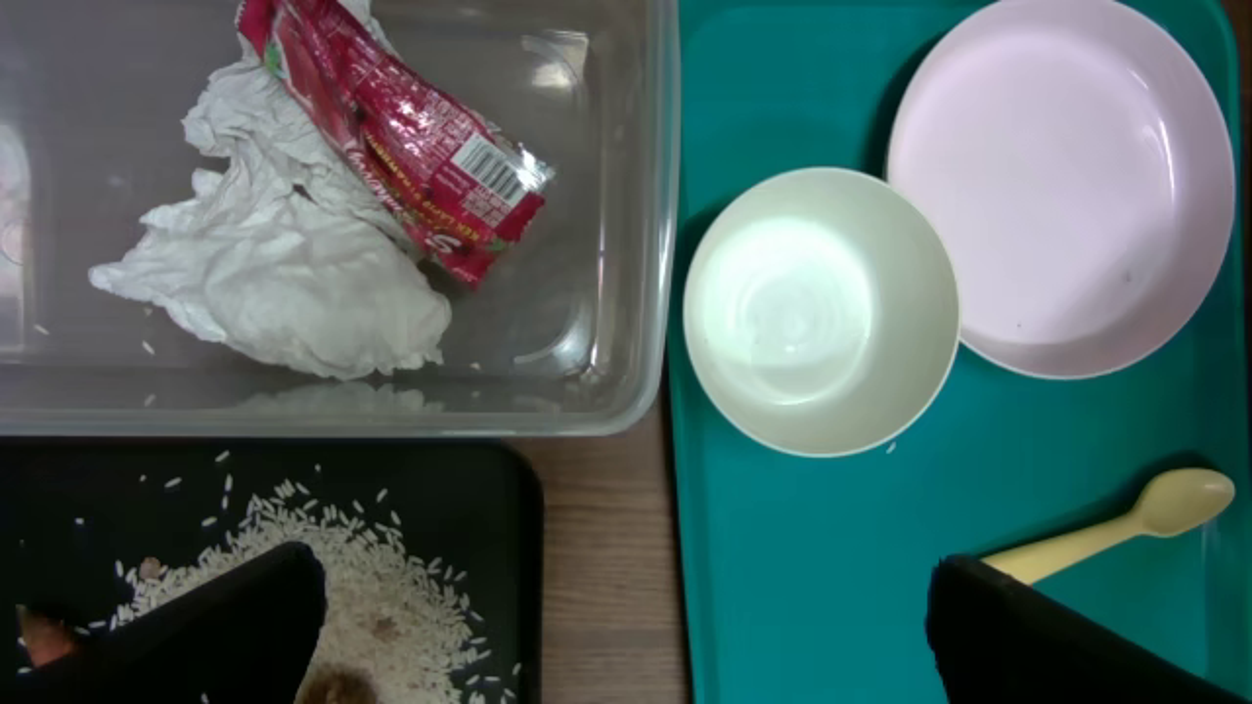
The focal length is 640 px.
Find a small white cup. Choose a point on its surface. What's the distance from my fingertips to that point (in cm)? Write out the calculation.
Where the fingertips would meet: pixel (622, 579), depth ≈ 9.5 cm
Small white cup: pixel (818, 304), depth ≈ 30.5 cm
Ahead = object depth − fingertip depth = 30.5 − 9.5 = 21.0 cm
Right of the fingertips ≈ 9.2 cm
Down from the fingertips ≈ -5.8 cm
Straight-line distance = √(ahead² + right² + down²) = √(21.0² + 9.2² + (-5.8)²) = 23.6 cm
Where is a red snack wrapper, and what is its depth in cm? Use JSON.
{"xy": [458, 182], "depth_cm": 26.1}
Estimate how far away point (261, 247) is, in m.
0.249
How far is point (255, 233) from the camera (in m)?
0.250
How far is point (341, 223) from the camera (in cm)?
25.2
